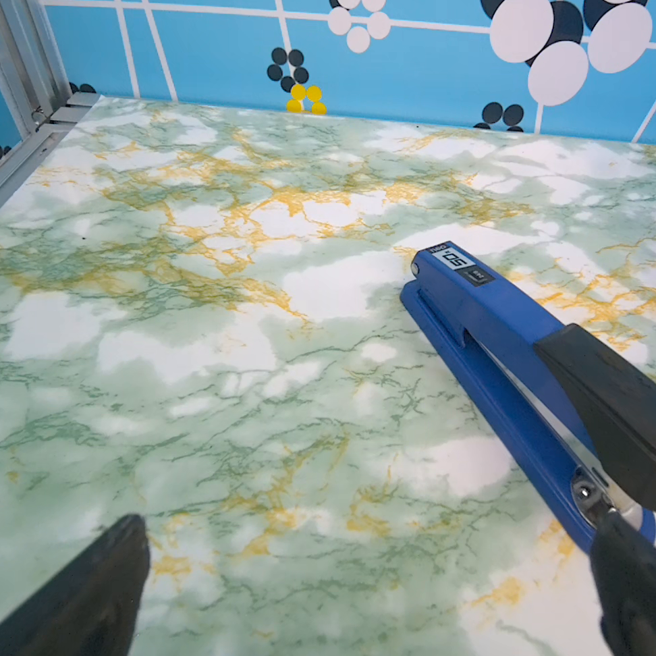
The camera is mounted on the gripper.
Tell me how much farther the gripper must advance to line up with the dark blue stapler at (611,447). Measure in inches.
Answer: 2.2in
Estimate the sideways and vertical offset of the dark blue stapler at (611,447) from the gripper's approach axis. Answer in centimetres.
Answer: Right by 8.9cm / down by 3.4cm
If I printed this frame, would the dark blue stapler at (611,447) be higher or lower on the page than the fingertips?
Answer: Higher
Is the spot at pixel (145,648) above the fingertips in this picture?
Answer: No
